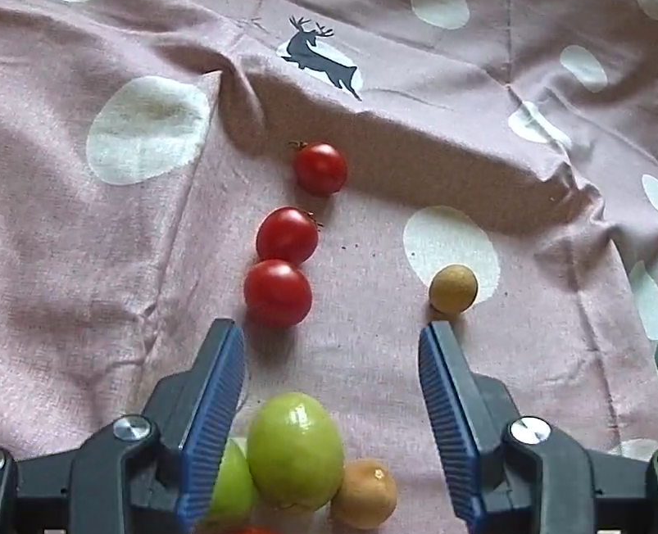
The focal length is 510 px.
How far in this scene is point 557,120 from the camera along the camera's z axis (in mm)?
425

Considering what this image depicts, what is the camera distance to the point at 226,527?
0.150 metres

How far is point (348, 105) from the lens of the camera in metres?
0.280

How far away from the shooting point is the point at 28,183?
200mm

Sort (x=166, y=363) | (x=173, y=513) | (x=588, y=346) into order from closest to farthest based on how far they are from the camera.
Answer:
1. (x=173, y=513)
2. (x=166, y=363)
3. (x=588, y=346)

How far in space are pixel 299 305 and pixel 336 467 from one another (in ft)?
0.234

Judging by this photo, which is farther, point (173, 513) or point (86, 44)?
point (86, 44)

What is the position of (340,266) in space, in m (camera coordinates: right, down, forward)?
(0.006, 0.000, 0.254)

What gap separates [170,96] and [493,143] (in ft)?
0.710

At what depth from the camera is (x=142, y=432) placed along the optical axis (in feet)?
0.258

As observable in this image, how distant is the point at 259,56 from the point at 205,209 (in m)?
0.103

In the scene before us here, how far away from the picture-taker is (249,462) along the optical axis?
163 mm

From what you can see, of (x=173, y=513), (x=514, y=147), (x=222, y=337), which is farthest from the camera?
(x=514, y=147)

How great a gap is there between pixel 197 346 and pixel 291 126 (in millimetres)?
138

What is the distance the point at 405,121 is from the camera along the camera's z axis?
11.43 inches

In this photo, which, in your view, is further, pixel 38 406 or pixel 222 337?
pixel 38 406

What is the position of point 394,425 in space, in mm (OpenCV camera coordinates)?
(29, 71, 214)

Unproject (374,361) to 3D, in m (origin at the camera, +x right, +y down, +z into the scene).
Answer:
(0.021, 0.044, 0.230)

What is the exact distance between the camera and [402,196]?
0.981 feet

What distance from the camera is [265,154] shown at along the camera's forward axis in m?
0.269

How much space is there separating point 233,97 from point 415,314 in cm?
15.0

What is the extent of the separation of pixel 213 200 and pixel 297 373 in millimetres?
90
